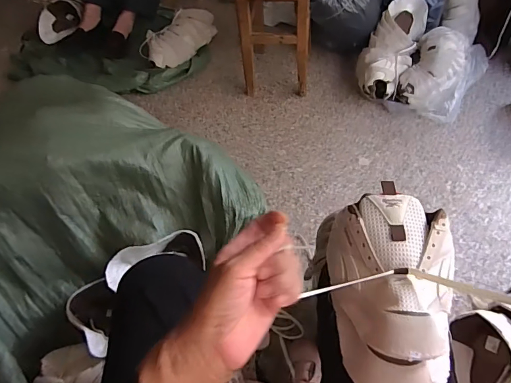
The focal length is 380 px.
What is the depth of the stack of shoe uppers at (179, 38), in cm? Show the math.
Edges: (148, 60), (212, 14)
True span ≈ 30.4 cm
Apparent span = √((212 - 148)² + (60 - 14)²) = 79 px
Distance from the camera = focal length × true span / apparent span = 380 × 30.4 / 79 = 146.2 cm
